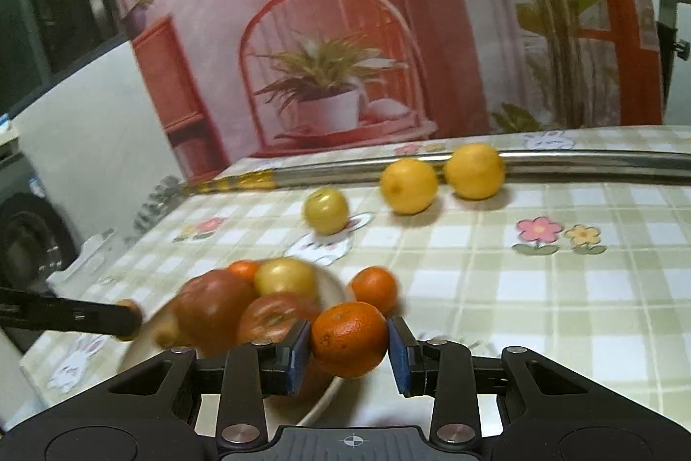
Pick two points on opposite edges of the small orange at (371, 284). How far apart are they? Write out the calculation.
Actual span ≈ 3.6 cm
Edge pixels: (354, 275), (399, 300)
Span in pixels = √((399 − 354)² + (300 − 275)²) = 51 px
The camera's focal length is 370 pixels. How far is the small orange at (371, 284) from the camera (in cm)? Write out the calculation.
Depth = focal length × actual span ÷ span in pixels = 370 × 3.6 ÷ 51 = 26.1 cm
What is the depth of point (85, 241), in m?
1.348
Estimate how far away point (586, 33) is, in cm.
49.6
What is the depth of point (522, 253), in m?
0.271
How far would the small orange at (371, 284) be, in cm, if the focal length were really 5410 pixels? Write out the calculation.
Depth = focal length × actual span ÷ span in pixels = 5410 × 3.6 ÷ 51 = 381.9 cm
